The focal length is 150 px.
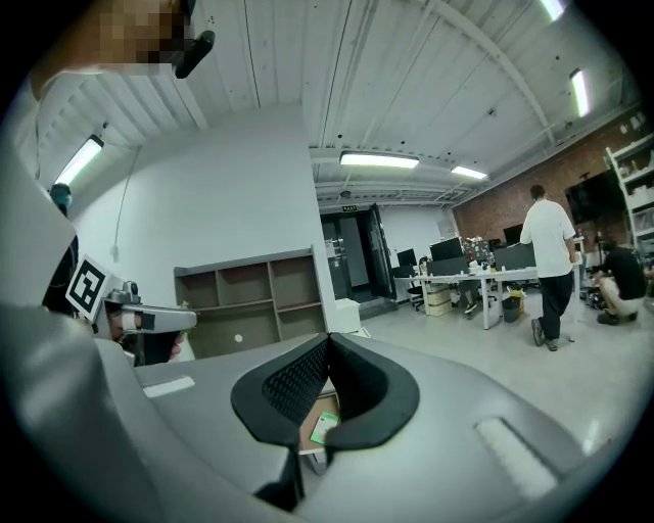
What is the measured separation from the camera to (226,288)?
811 mm

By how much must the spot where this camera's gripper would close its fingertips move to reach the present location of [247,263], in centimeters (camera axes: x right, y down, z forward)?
(-43.9, -2.9, 68.0)

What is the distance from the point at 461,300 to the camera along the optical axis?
6.816 ft

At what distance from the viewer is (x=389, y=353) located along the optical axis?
0.07 m

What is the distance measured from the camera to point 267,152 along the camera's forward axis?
1.03 m

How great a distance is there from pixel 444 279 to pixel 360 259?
226.5cm

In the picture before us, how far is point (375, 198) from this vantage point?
11.992 feet

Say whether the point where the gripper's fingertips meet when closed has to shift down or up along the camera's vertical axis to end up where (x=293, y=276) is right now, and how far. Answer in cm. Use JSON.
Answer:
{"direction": "down", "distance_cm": 5.5}

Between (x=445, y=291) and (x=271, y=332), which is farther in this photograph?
(x=445, y=291)

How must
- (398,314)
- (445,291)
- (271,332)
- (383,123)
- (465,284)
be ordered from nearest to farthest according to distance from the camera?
(271,332) < (383,123) < (465,284) < (445,291) < (398,314)

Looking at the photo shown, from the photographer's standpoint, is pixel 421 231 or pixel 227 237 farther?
pixel 421 231

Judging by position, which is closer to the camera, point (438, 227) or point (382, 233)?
point (382, 233)

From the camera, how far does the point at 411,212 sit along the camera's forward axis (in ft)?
13.25

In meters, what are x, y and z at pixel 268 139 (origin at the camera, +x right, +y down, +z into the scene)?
(-0.510, -0.992, 1.049)

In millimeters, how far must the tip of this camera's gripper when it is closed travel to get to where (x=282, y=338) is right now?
791

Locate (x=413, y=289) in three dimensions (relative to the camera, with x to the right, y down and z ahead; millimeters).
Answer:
(1892, 702, 3219)

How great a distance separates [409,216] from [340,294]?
113.85 inches

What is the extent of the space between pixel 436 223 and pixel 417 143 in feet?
9.77

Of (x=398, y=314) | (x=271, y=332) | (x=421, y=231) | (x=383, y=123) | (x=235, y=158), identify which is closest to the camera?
(x=271, y=332)

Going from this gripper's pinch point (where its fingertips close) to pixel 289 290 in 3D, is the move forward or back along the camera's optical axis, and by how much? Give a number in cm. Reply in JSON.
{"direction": "forward", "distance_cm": 80.7}

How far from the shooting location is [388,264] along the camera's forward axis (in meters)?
3.34

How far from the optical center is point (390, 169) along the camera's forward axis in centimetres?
258.1

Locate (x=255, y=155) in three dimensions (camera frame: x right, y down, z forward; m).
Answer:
(-0.573, -0.802, 1.008)

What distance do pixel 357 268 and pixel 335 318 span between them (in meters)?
3.24

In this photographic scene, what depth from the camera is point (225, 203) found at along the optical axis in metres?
0.92

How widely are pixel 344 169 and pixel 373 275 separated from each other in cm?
270.6

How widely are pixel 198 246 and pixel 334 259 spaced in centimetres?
319.8
